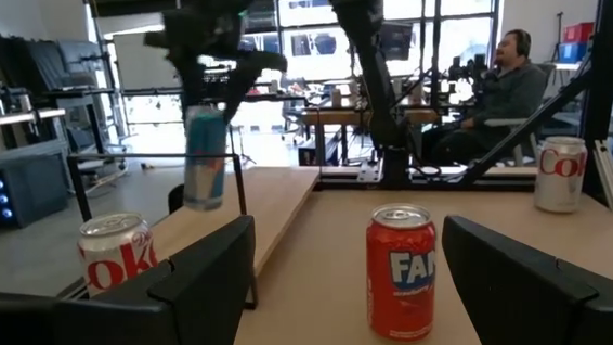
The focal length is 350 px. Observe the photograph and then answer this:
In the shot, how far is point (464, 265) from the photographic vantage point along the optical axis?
92 millimetres

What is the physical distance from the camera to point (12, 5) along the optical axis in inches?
153.24

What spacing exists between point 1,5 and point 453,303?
17.062 ft

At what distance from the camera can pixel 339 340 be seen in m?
0.345

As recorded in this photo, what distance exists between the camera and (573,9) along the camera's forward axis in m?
3.479

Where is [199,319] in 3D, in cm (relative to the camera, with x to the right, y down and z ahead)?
(-2.1, 2.9, 6.9)

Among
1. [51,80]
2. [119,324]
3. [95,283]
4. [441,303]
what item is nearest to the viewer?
[119,324]

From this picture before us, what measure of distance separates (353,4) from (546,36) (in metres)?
4.061

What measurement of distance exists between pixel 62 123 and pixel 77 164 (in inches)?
157.88

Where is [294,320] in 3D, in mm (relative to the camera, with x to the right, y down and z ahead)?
(-13, 159, 377)

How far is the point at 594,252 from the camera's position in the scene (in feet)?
1.505

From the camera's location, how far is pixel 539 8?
3.544 m

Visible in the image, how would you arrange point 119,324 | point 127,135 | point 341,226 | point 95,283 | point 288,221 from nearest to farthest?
point 119,324 < point 95,283 < point 288,221 < point 341,226 < point 127,135

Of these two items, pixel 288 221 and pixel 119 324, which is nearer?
pixel 119 324

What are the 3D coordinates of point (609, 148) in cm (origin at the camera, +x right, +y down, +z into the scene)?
(55.5, -4.5, 61.8)

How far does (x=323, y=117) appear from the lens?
2.015 meters

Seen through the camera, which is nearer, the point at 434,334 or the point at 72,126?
the point at 434,334

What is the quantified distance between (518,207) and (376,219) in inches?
16.78

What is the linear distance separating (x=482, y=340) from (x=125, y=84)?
5039 millimetres

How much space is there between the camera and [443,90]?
2225 millimetres

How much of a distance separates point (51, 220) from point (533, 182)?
358.6cm

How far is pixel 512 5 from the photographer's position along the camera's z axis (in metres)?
3.594
